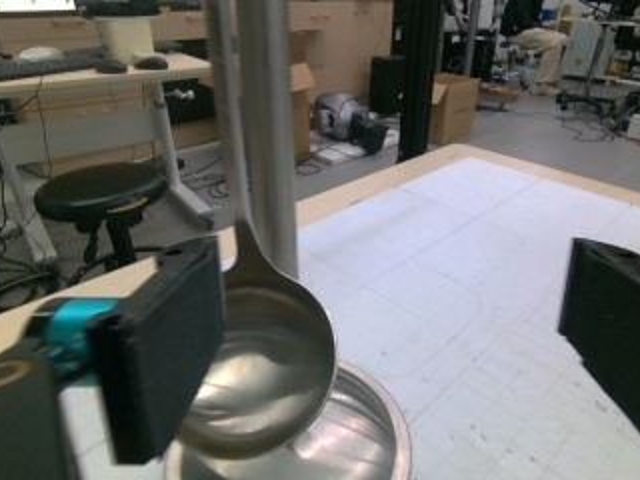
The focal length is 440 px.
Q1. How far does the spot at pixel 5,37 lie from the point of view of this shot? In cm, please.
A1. 196

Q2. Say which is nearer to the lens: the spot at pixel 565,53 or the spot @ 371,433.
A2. spot @ 371,433

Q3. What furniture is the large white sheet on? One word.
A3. Table

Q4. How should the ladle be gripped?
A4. Firmly by its handle

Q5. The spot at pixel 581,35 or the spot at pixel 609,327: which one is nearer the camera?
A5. spot at pixel 609,327

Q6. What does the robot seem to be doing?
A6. Handling a ladle

